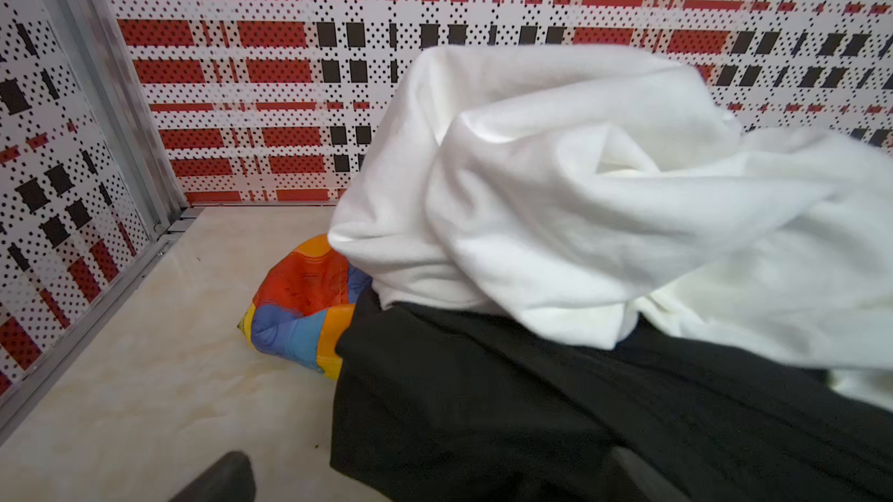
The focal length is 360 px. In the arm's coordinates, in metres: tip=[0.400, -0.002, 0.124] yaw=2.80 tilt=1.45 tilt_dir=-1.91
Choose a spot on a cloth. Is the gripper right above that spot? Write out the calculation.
Cloth: at (294, 323)
Spot straight below the gripper: below the picture
Gap right in the picture: about -0.077 m
Gap up in the picture: about 0.116 m
Picture right, in the arm's axes = (cos(yaw), sin(yaw)) = (cos(2.80), sin(2.80)) = (-0.942, 0.335)
Picture up, in the arm's axes = (-sin(yaw), cos(yaw)) = (-0.335, -0.942)
Move = gap right * picture right + gap up * picture up = -0.077 * (-0.942, 0.335) + 0.116 * (-0.335, -0.942) = (0.034, -0.135) m
Target = tip + move = (0.400, -0.002) + (0.034, -0.135) = (0.434, -0.137) m
Length of the move = sqrt(0.034^2 + (-0.135)^2) = 0.139 m
Lined up (within 0.02 m)? 0.139 >= 0.02, so no
